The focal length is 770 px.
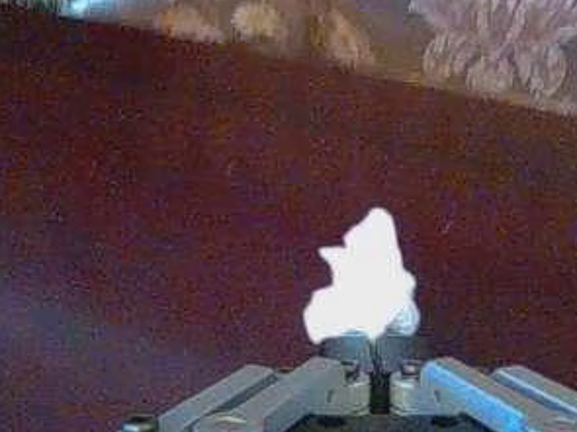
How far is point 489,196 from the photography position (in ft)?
1.155

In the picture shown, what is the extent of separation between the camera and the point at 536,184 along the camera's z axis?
0.359m

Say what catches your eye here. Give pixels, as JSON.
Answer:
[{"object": "white crumpled scrap", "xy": [360, 278]}]

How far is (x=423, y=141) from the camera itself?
0.394m

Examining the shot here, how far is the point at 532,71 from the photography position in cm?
128.5

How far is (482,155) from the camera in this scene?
1.250 ft

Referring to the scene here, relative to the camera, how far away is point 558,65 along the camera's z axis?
4.144 feet

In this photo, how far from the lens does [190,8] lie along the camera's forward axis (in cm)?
120.7

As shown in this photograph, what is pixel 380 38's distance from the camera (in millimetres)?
1368
